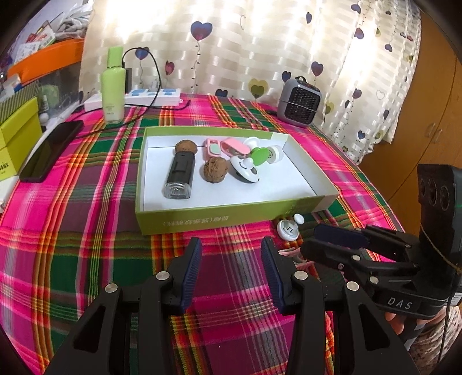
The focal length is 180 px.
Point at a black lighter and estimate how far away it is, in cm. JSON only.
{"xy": [178, 185], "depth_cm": 17.3}
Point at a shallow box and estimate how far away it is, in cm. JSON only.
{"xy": [292, 185], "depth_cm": 25.1}
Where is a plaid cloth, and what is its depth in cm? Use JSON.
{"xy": [79, 204], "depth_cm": 14.6}
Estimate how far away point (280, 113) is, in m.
0.44
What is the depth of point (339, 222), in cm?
22.2
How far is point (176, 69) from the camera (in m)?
0.42
